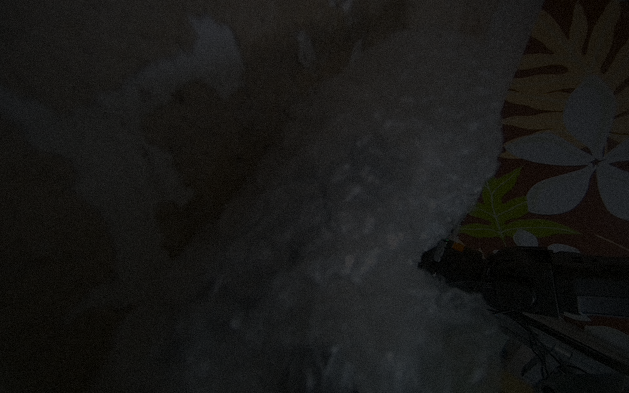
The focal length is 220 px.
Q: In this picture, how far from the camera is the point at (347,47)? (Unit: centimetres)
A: Approximately 9.2 cm
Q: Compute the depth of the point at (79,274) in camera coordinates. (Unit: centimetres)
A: Approximately 4.9 cm
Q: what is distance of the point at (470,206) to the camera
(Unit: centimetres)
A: Approximately 9.1 cm
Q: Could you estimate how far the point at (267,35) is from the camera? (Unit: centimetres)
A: Approximately 6.4 cm
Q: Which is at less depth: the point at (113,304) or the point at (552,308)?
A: The point at (113,304)
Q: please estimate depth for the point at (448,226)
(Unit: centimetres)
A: Approximately 8.2 cm
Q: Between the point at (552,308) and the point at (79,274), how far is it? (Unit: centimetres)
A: Approximately 44.5 cm
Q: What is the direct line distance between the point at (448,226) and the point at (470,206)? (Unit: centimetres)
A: Approximately 1.8 cm
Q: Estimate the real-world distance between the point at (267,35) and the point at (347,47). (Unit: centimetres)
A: Approximately 4.1 cm
